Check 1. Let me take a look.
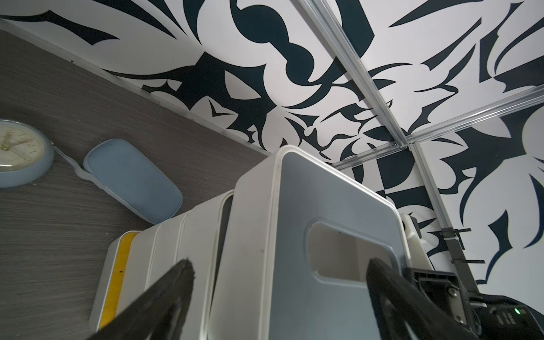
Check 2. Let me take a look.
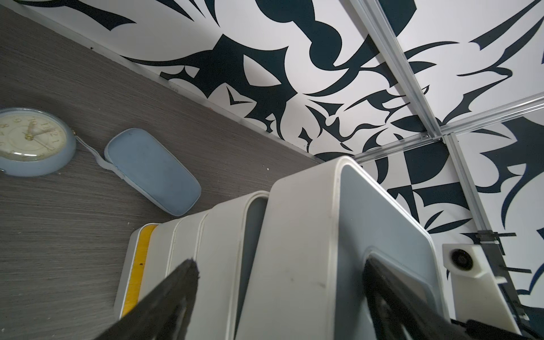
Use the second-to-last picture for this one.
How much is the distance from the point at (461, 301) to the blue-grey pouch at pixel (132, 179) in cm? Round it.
49
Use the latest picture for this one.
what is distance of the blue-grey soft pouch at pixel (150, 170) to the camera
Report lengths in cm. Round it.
35
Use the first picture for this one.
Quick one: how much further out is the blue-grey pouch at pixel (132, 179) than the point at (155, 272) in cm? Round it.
16
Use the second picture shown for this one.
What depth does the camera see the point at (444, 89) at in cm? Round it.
52
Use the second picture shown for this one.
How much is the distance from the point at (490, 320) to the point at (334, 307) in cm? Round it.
23
